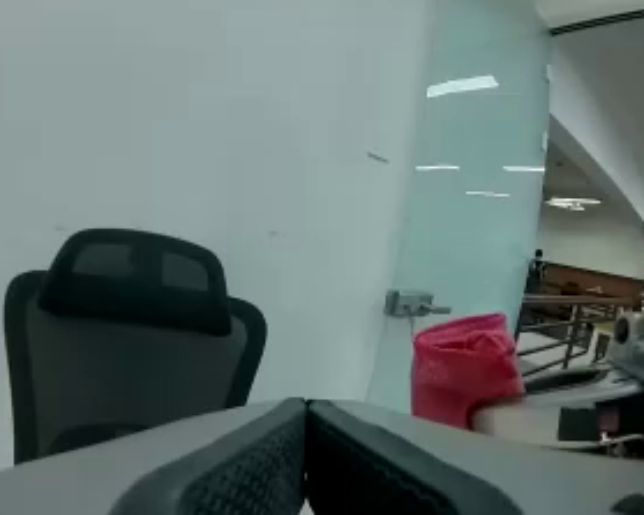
The real-world distance between point (160, 132) and the cloth at (469, 370) is approximately 29.2 inches.
From the viewpoint of this photo, the chair at (125, 354) is 24.4 inches away.
From the camera's viewpoint, the farther of point (40, 481) and the cloth at (469, 370) is the cloth at (469, 370).
From where the picture was taken, point (165, 35) is about 25.4 inches away.
Measured from the camera, point (490, 167) is 49.2 inches away.
Taking depth into account, the chair at (125, 354) and point (165, 35) are 27.2 inches apart.
The distance from the camera to point (141, 382) comes out to 24.7 inches.
Point (61, 144) sits 22.9 inches from the camera.
